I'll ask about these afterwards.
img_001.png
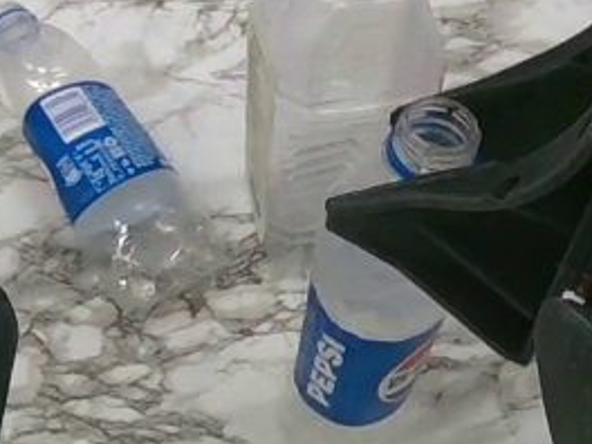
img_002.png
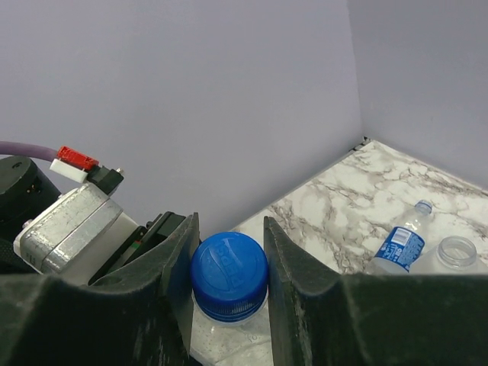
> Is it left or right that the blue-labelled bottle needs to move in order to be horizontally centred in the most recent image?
left
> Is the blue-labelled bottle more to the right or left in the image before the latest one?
left
